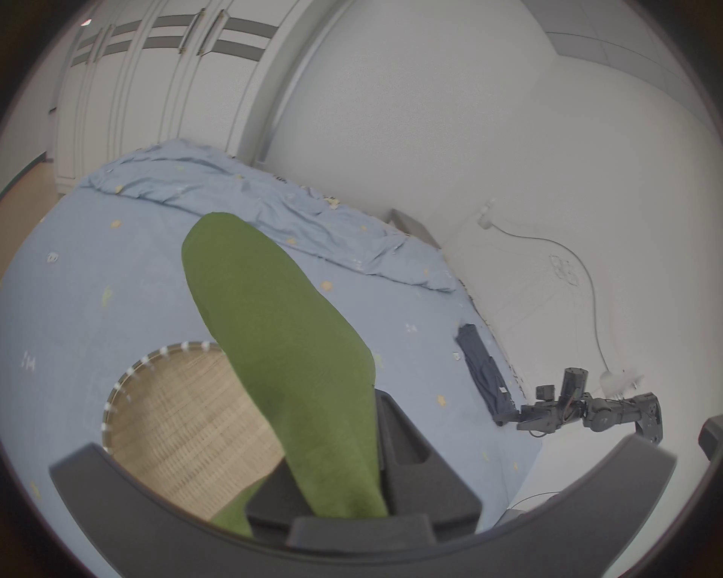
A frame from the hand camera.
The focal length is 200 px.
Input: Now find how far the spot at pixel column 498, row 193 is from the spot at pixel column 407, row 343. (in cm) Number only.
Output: 137.2
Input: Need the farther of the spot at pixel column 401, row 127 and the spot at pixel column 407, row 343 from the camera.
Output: spot at pixel column 401, row 127
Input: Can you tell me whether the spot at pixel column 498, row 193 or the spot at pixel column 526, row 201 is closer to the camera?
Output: spot at pixel column 526, row 201
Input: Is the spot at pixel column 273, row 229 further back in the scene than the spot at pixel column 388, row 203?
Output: no
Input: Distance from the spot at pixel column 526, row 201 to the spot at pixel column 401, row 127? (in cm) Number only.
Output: 102.6
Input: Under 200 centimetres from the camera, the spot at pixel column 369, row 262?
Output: yes
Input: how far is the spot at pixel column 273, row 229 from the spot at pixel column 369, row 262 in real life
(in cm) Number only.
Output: 34.7
